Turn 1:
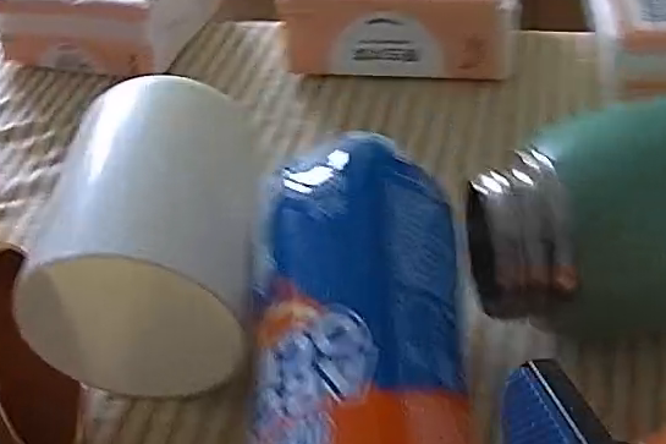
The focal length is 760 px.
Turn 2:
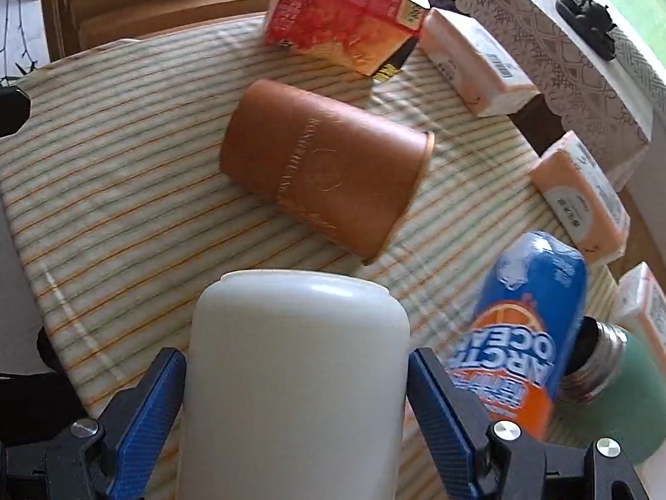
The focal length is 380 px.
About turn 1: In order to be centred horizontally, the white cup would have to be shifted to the right.
